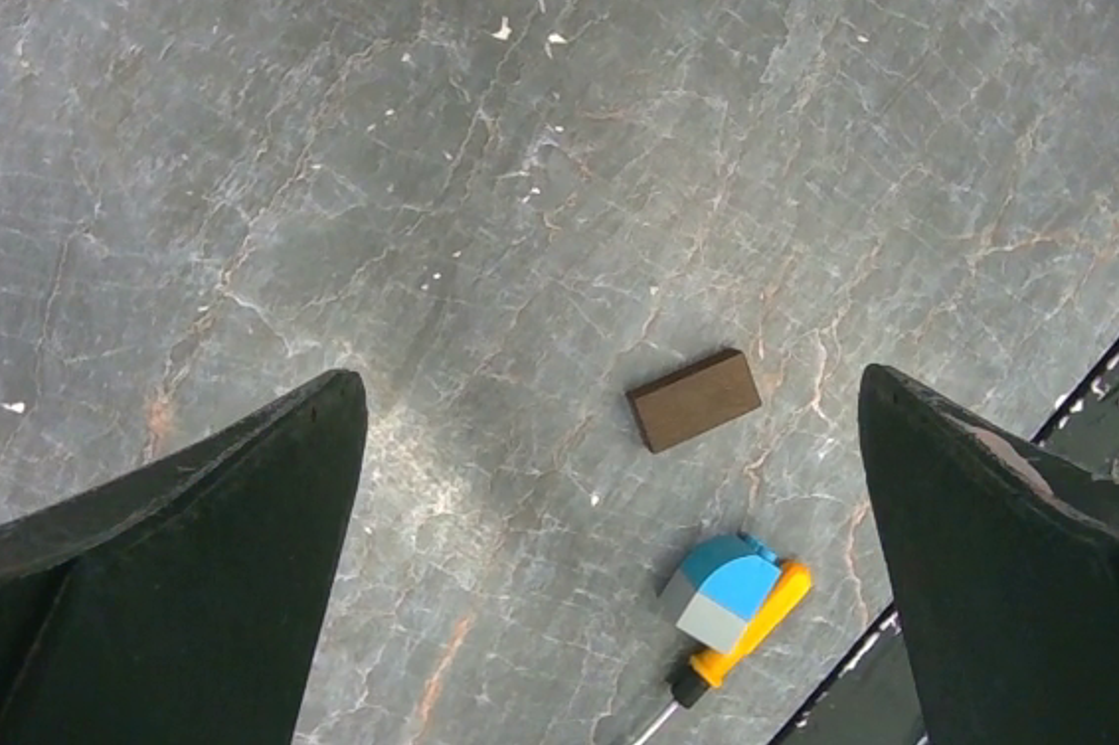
**Question:** is the small brown block over 10 mm wide
Return a boolean.
**Answer:** true

**Question:** What's the depth of the orange screwdriver in this frame?
**Answer:** 416 mm

**Question:** Roughly how long would you say the small brown block is?
**Answer:** 59 mm

